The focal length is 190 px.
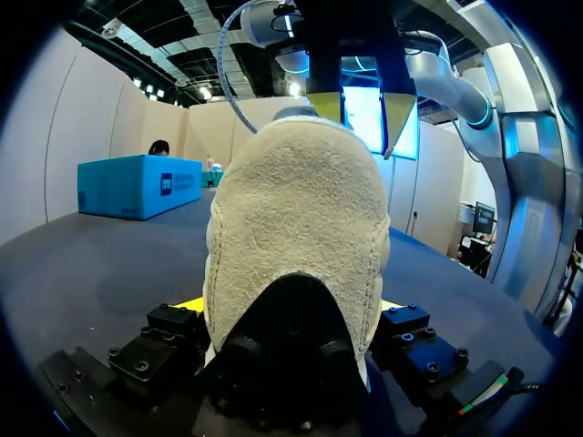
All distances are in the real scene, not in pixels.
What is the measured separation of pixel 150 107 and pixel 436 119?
444.0 centimetres

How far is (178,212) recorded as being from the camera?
42.9cm

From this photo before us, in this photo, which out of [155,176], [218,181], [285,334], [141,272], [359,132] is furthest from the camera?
[218,181]

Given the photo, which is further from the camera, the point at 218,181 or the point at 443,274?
the point at 218,181

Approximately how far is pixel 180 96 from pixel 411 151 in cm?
544.5

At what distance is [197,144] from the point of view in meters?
2.358

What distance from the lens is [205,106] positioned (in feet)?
7.237

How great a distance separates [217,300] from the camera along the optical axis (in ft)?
0.179

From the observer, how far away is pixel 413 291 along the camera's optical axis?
0.595ft

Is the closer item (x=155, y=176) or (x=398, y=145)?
(x=155, y=176)

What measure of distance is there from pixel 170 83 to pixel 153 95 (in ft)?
2.021

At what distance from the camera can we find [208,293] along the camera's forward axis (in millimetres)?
57

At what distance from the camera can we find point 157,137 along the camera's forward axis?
6.314 feet

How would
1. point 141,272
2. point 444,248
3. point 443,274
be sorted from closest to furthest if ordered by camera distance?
point 141,272 → point 443,274 → point 444,248

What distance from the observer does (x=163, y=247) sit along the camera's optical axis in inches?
9.00

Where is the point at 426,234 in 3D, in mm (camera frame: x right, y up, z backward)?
(1820, -152, -2090)

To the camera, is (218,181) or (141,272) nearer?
(141,272)

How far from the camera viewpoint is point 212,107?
2.201m

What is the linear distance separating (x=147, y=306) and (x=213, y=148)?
2.629 metres

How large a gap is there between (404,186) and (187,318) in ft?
8.188

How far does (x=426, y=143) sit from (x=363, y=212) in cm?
269.0

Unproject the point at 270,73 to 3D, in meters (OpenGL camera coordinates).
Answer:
(-0.454, 3.475, -3.466)

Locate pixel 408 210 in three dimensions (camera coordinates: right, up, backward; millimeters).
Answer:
(1486, 153, -2082)
